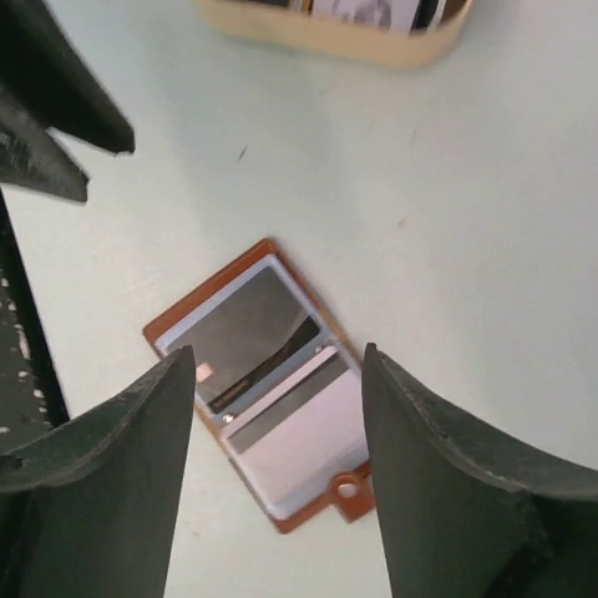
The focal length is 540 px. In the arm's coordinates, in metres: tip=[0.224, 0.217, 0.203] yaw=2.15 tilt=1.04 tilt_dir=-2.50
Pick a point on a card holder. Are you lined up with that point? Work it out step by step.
Card holder: pixel (279, 364)
Spot straight below the gripper: (310, 369)
Error right in the image ≈ -0.019 m
Error up in the image ≈ 0.003 m
Image right, in the arm's axes = (cos(yaw), sin(yaw)) = (cos(2.15), sin(2.15)) = (-0.547, 0.837)
Image up, in the arm's axes = (-sin(yaw), cos(yaw)) = (-0.837, -0.547)
Move = error right × image right + error up × image up = -0.019 × (-0.547, 0.837) + 0.003 × (-0.837, -0.547) = (0.008, -0.018) m
Goal = tip + move = (0.224, 0.217) + (0.008, -0.018) = (0.232, 0.199) m
Length of the move = √(0.008² + (-0.018)²) = 0.01970 m
Lined up (within 0.02 m)? 0.01970 < 0.02, so yes
